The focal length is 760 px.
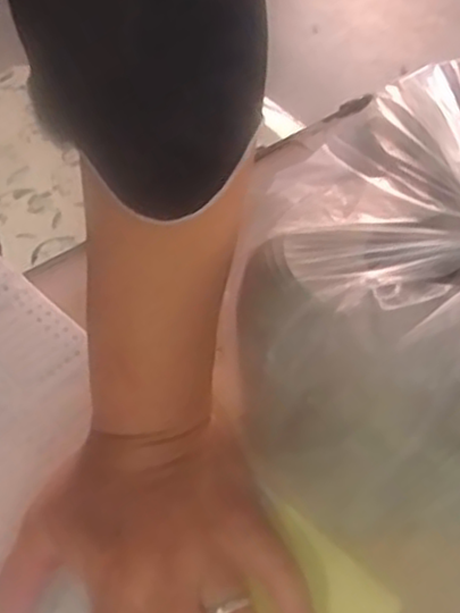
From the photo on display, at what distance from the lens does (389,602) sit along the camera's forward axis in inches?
13.15

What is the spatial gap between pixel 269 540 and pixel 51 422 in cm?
13.8

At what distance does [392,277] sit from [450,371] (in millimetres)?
45

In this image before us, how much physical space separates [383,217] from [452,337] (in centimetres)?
6.2

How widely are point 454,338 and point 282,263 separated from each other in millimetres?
74

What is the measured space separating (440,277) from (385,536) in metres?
0.13

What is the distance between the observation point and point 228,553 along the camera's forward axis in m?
0.33

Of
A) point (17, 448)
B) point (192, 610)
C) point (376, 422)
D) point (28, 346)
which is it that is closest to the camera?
point (376, 422)

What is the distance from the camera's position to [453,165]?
312 mm

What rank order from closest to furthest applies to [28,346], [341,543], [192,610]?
[192,610]
[341,543]
[28,346]

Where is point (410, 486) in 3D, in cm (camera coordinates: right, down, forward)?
(7.4, 7.3, 31.1)

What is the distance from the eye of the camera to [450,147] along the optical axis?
318mm

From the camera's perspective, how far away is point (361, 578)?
341 millimetres

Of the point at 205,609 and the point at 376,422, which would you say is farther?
the point at 205,609

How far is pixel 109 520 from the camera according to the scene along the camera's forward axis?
329 millimetres

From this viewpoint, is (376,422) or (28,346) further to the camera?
(28,346)

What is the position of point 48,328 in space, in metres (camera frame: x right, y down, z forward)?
(-0.106, 0.013, 0.446)

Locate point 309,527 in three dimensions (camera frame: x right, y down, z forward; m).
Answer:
(0.037, 0.103, 0.357)

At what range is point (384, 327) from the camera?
27.2 centimetres

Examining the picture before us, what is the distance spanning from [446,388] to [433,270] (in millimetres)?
53

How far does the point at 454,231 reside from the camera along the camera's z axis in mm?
294

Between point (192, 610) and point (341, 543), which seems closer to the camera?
point (192, 610)

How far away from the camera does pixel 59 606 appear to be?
0.34 m
